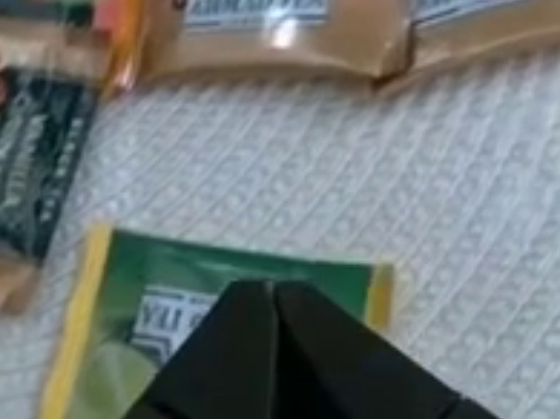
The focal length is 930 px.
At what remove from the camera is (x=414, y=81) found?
0.604 ft

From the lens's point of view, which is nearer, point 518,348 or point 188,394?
point 188,394

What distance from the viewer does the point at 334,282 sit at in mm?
173

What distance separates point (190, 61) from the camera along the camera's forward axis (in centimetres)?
19.7

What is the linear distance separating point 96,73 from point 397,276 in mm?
79

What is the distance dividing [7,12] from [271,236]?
0.284 feet

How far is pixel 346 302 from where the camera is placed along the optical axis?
6.75 inches

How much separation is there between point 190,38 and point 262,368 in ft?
0.42

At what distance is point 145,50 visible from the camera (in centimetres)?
20.1

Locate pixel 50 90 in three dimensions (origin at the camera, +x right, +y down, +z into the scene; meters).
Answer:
(-0.051, -0.026, 0.200)

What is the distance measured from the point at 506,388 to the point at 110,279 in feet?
0.25

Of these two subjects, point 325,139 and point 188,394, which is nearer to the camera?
point 188,394

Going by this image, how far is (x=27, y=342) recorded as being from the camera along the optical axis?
0.18 metres

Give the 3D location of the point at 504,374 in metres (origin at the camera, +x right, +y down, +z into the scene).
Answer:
(0.037, 0.027, 0.162)

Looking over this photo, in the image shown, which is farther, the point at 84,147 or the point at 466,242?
the point at 84,147

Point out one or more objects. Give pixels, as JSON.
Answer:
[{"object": "green-and-yellow packet", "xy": [179, 328]}]

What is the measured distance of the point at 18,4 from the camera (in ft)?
0.69

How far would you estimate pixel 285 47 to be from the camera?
0.630 ft
